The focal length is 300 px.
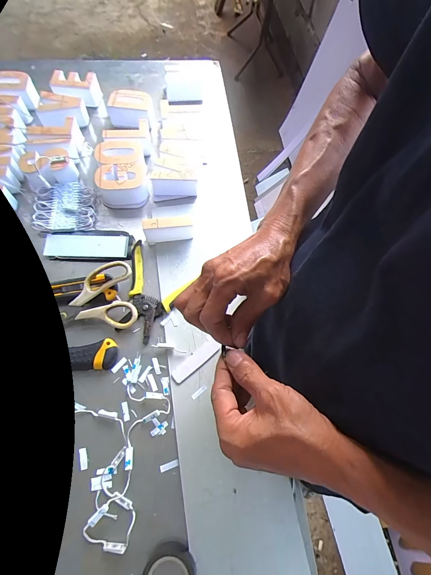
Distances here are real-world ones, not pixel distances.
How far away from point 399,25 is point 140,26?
7.695 feet

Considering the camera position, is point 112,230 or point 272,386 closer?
point 272,386

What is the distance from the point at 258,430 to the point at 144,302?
293 mm

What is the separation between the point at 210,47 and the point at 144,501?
2510mm

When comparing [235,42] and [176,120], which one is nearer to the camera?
[176,120]

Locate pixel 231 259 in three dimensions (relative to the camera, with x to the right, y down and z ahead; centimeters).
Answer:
(1.5, -2.7, 27.8)

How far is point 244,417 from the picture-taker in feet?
0.800

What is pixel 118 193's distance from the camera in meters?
0.531

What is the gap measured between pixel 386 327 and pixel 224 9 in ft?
8.984

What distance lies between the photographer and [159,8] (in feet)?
6.547

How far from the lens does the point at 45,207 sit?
1.692ft

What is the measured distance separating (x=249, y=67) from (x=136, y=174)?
6.288ft

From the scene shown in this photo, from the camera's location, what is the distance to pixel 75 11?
6.133 ft

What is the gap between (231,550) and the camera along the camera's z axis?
1.185 feet

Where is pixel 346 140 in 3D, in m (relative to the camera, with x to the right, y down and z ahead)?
(0.145, -0.162, 0.327)

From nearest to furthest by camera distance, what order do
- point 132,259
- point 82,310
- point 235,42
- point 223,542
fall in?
point 223,542
point 82,310
point 132,259
point 235,42

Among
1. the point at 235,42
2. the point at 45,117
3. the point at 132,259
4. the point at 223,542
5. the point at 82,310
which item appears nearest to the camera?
the point at 223,542

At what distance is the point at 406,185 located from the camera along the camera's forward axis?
0.202m

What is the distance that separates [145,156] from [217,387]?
49.5 cm

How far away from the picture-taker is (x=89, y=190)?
0.537 m

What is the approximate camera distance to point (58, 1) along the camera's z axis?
6.148 feet

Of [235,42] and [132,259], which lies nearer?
[132,259]

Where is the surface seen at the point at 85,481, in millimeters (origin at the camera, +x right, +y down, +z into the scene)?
(-166, 247, 377)
